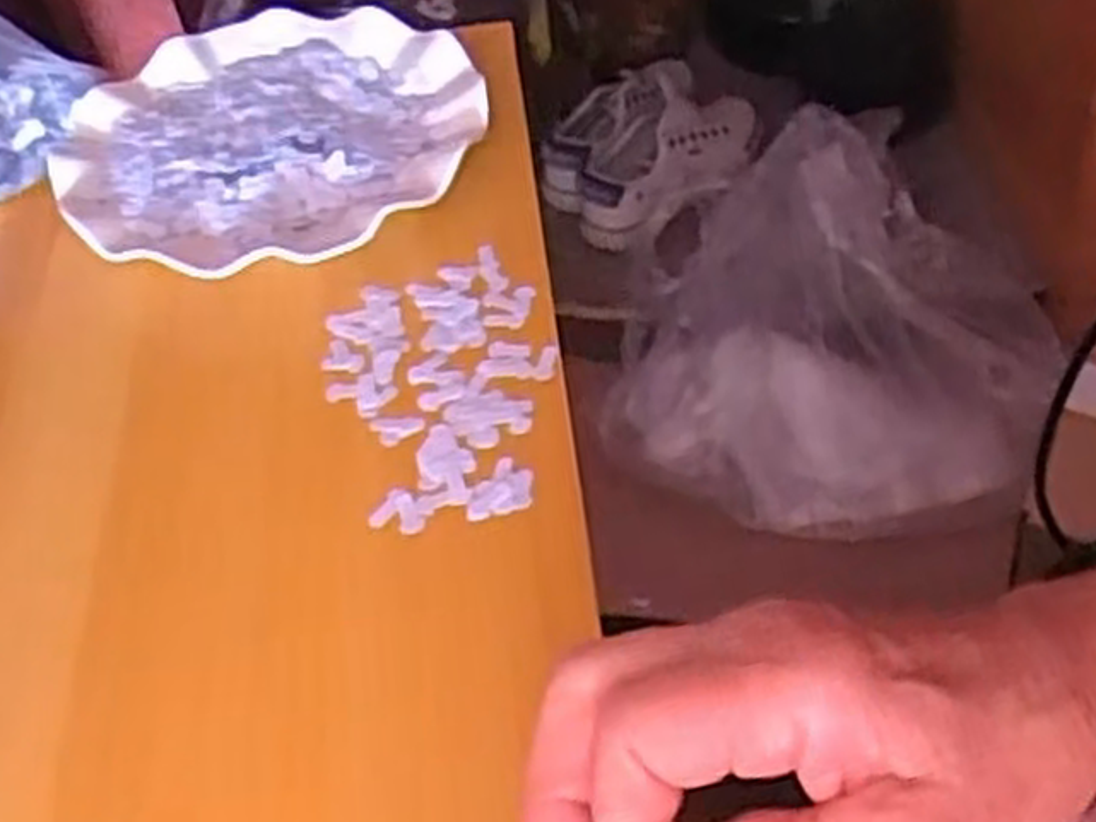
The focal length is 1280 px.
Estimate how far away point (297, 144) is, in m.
0.562
